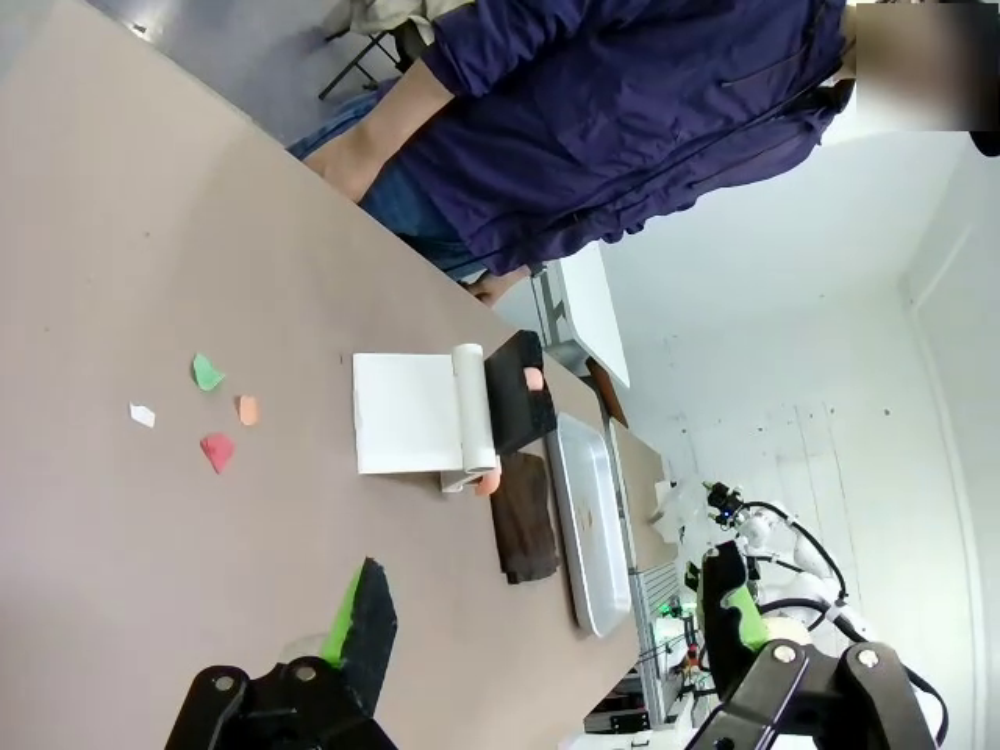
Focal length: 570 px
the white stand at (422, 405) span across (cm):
10.9
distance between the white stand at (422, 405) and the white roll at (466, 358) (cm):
5.4
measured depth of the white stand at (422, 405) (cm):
46.2
